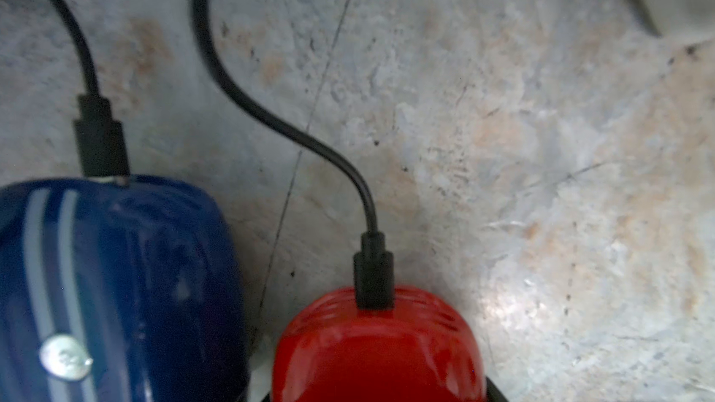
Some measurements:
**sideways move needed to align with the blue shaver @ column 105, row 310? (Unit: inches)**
left: 2.3

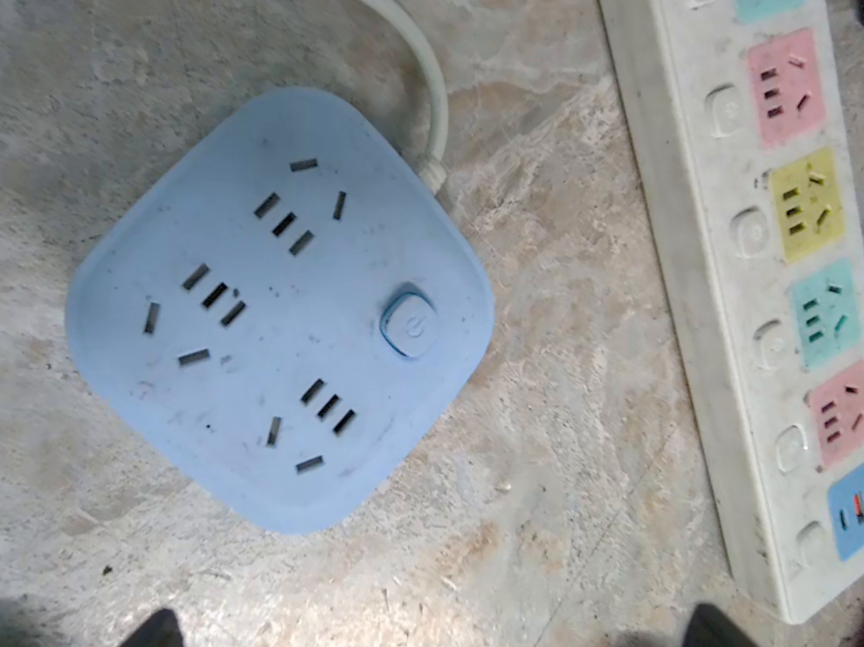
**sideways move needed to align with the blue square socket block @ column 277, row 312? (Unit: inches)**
left: 1.6

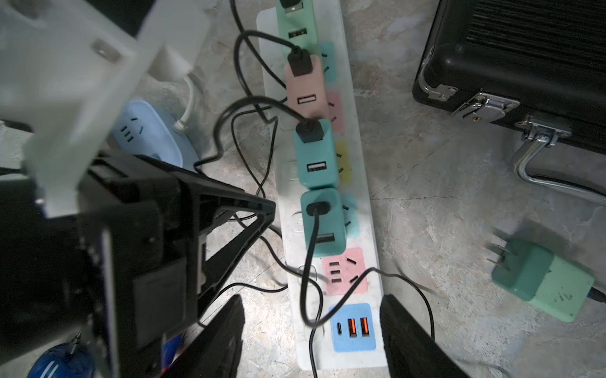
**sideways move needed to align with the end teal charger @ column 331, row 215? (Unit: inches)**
right: 0.5

